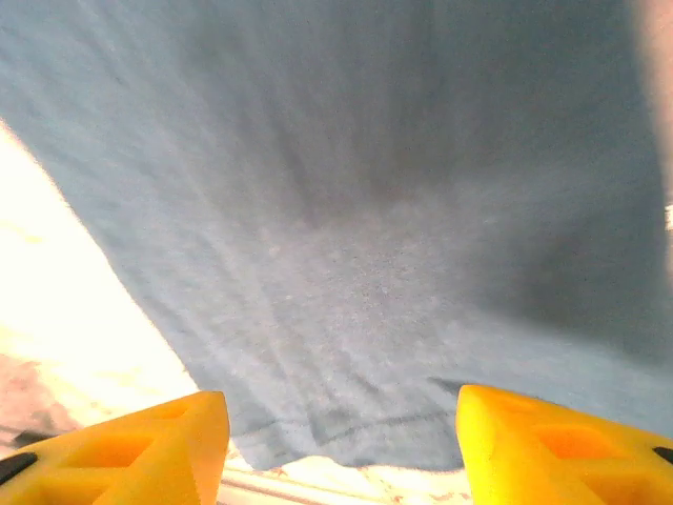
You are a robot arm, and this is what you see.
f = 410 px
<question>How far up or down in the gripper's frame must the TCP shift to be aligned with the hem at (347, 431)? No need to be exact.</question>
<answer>Move 8 cm down.</answer>
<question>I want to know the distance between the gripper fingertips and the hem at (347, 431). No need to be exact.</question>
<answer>Something like 10 cm.</answer>
